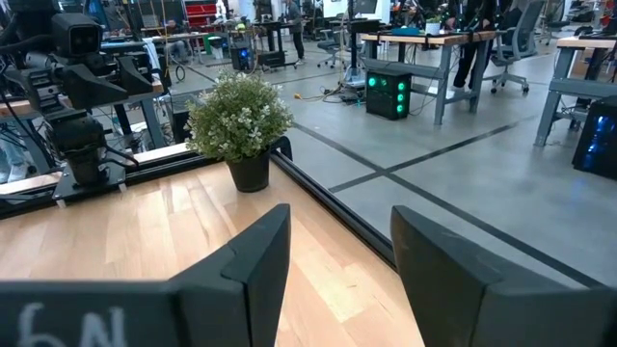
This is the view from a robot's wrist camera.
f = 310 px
Forward gap along the gripper's pointing direction between gripper tips and the small green potted plant @ [241, 117] in inches? Leave out the unit.
Answer: 16.1
Give me the side offset to the small green potted plant @ [241, 117], measured from the fingertips. Report lengths in inches. Leave out the unit. Count right as positive.
Answer: -4.6
